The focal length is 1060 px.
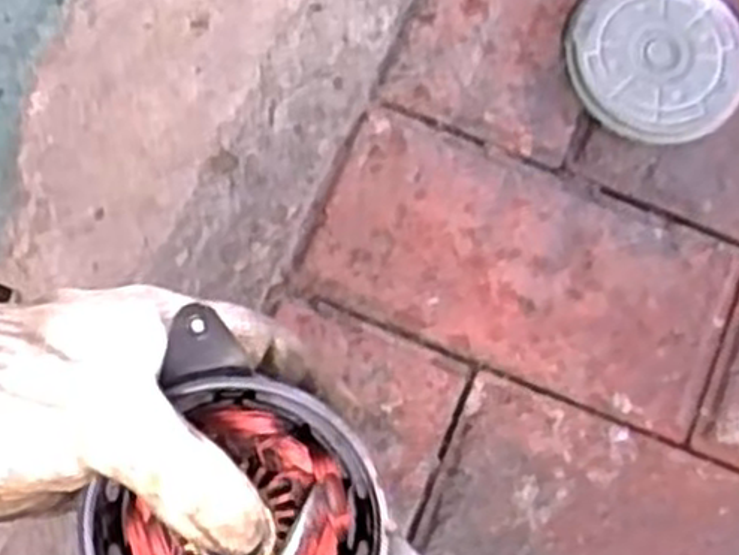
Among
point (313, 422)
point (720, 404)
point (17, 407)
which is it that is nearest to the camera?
point (17, 407)

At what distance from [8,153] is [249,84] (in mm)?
136

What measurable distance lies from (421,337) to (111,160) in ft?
0.630

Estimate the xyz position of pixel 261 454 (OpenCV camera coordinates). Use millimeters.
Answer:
(-36, 59, 351)

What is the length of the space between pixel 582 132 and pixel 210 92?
0.682 ft

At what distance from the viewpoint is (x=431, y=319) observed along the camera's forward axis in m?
0.568

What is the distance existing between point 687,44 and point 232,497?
410mm

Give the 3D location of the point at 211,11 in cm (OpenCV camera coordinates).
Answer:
(-8.9, -15.0, 59.8)

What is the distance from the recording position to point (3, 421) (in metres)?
0.304

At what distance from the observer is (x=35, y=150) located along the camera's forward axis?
1.857ft

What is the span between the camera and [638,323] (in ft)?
1.892

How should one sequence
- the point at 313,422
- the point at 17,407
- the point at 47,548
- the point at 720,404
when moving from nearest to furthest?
the point at 17,407 → the point at 313,422 → the point at 47,548 → the point at 720,404

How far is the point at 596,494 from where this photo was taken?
54.7 cm

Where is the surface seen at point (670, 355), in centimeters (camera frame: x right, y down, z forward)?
(16.1, 4.2, 57.4)

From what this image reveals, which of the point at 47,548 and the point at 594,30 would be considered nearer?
the point at 47,548

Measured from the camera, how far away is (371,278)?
1.870ft

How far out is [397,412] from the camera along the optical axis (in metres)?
0.551

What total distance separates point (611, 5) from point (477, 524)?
300mm

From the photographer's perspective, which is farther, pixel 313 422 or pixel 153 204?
pixel 153 204

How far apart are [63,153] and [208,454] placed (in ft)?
0.964

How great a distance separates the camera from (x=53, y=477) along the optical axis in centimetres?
31.1

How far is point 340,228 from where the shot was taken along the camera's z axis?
1.884 feet

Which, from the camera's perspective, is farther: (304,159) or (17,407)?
(304,159)
